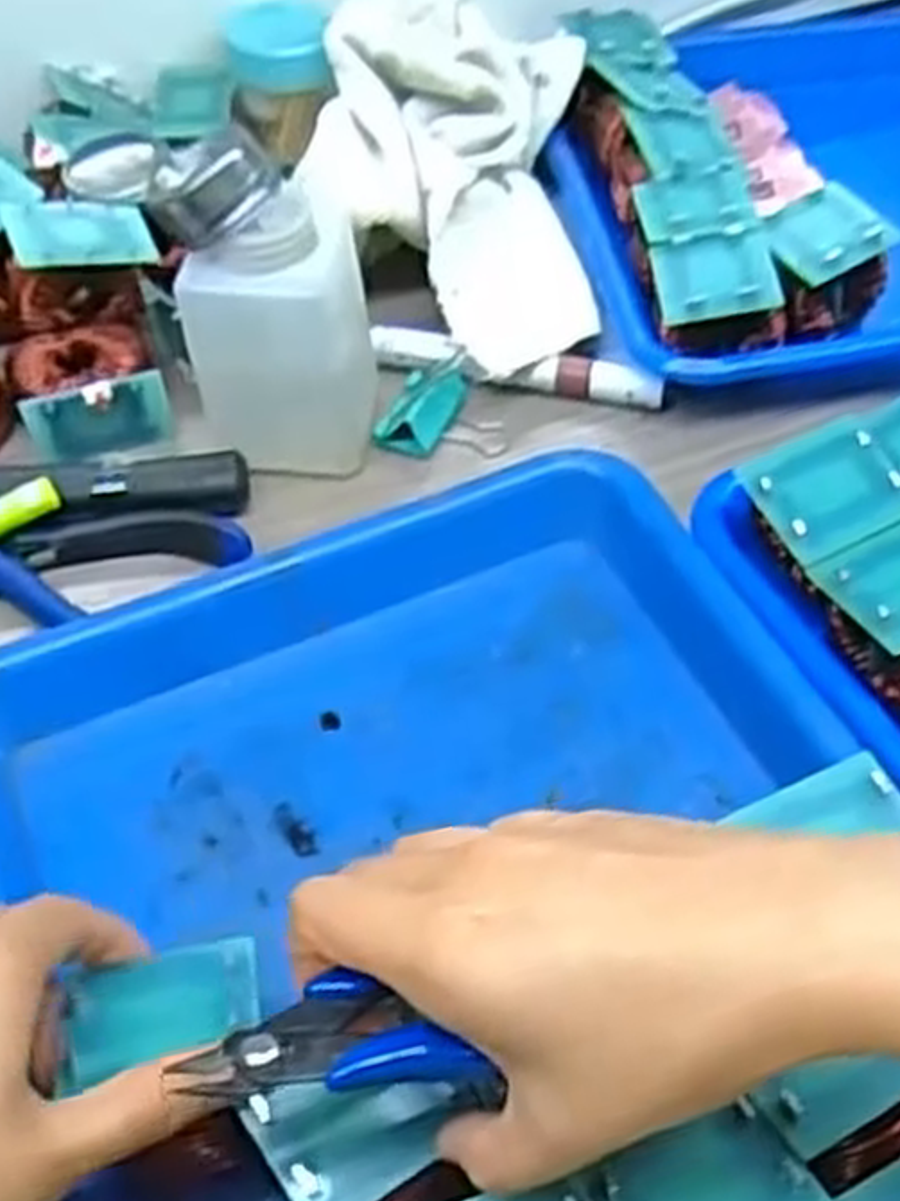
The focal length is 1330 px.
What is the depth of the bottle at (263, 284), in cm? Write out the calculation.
Edges: (230, 131), (319, 477)
Real span ≈ 12.4 cm
Span in pixels = √((319 - 230)² + (477 - 131)²) = 357 px
Distance = focal length · real span / span in pixels = 1330 · 12.4 / 357 = 46.2 cm
